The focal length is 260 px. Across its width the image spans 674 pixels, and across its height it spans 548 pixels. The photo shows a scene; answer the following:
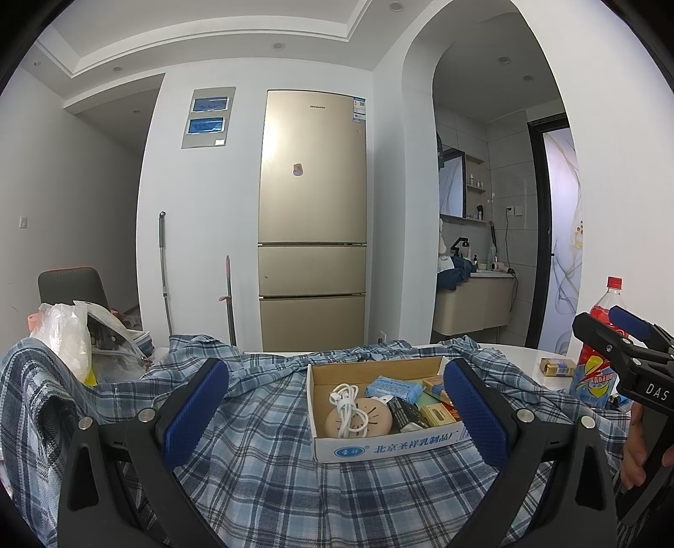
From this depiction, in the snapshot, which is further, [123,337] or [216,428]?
[123,337]

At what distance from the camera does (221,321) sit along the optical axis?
1.615 m

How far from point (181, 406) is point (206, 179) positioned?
176.8 cm

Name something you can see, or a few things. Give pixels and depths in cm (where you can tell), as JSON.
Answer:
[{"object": "blue plaid shirt", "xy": [274, 472], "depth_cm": 21.1}, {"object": "fridge", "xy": [312, 236], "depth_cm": 119.7}, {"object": "grey chair", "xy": [72, 283]}]

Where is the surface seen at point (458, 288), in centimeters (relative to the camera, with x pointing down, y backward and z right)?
(2.6, -150.4, 76.3)

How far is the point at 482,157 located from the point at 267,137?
1.988 metres

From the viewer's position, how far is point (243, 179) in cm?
152.2

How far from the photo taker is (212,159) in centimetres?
144.2

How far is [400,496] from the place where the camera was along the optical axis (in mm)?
183

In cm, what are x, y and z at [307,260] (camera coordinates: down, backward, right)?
(-11.3, -120.9, -13.8)

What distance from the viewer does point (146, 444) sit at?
0.155ft

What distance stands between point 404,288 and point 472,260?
1.035 m

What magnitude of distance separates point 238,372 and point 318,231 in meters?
0.881

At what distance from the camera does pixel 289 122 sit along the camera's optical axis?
1.075 meters

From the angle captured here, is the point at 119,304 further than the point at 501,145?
Yes

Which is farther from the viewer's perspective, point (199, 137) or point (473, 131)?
point (473, 131)

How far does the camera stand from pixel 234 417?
29.7 centimetres

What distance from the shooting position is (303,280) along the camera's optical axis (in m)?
1.218
